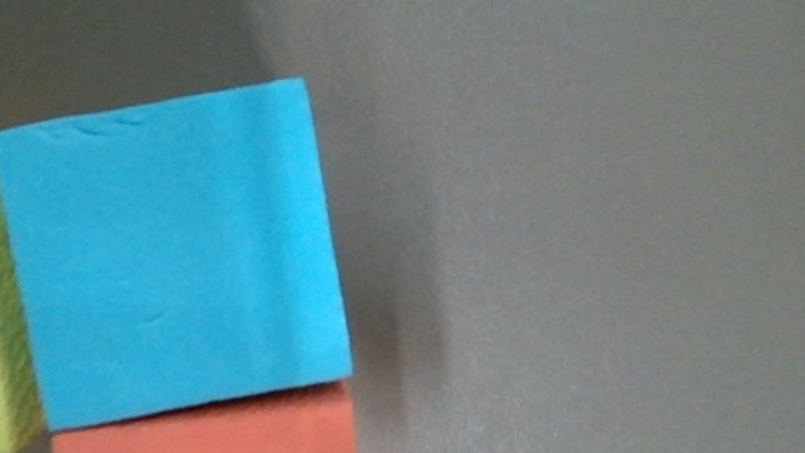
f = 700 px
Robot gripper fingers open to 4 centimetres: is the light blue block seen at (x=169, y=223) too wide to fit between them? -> Yep.
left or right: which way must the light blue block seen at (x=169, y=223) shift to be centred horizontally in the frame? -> Right.
